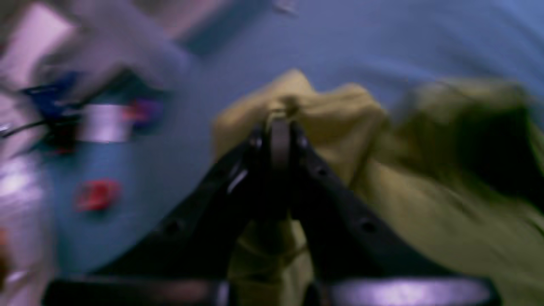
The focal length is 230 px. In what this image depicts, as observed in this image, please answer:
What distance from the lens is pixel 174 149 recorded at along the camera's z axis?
0.32m

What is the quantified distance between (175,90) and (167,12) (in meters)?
0.21

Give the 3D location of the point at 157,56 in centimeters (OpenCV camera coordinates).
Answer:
(-18.1, -15.1, 35.0)

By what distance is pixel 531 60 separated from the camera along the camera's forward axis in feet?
0.69

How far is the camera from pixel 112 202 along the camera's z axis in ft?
1.06

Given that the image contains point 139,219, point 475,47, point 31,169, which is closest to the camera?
point 475,47

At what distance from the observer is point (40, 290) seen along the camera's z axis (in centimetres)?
31.1

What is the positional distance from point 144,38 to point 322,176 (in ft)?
1.21

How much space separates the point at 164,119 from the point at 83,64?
0.29m

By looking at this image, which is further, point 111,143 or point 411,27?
point 111,143

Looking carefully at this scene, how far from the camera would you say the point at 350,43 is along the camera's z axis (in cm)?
28.3

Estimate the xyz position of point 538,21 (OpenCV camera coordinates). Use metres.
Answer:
(0.257, -0.132, 0.219)

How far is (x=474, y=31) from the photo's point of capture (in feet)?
0.78

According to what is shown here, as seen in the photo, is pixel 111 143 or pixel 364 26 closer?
pixel 364 26

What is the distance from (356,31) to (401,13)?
2.07 inches

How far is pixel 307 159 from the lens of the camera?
0.295 feet

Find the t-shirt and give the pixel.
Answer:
[425, 191]

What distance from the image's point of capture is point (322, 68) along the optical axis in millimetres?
285
